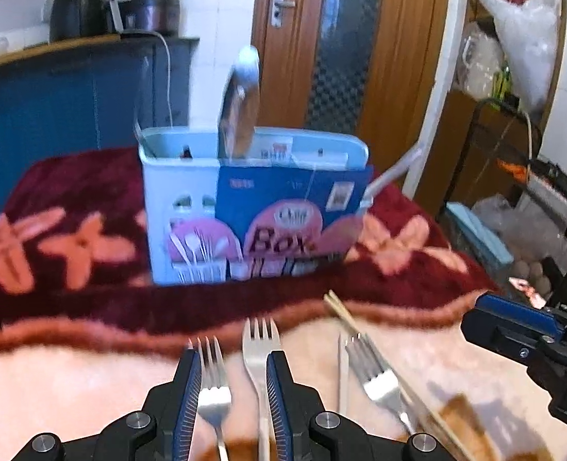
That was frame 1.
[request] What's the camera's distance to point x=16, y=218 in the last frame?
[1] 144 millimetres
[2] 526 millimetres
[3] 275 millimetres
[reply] 3
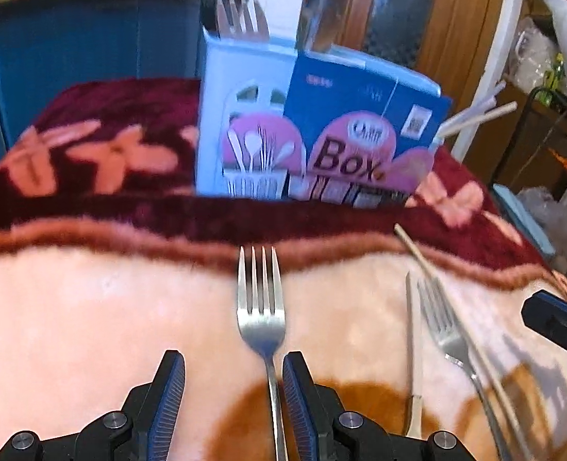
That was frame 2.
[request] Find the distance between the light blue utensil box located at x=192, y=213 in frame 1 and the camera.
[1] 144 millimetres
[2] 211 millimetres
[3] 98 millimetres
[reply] 2
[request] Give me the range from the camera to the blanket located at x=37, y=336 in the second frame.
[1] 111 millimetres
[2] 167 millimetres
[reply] 1
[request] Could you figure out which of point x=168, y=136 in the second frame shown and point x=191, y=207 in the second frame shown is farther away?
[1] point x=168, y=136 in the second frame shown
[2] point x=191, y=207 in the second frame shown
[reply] 1
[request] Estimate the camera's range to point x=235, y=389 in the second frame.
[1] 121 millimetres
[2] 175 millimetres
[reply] 1
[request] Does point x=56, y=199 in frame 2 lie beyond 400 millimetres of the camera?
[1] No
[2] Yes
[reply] 1
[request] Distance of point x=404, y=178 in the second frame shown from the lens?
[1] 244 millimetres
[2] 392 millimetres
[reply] 1
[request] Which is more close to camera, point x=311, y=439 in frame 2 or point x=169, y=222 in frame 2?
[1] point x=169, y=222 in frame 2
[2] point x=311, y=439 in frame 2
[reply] 2
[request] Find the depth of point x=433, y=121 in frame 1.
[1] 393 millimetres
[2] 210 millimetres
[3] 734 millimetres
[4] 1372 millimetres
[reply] 4
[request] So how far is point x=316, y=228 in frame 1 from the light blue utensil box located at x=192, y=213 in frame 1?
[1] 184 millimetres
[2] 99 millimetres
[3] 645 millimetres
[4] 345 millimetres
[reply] 2
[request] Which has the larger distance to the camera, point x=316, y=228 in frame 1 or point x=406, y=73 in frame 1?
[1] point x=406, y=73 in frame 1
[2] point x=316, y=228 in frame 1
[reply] 1
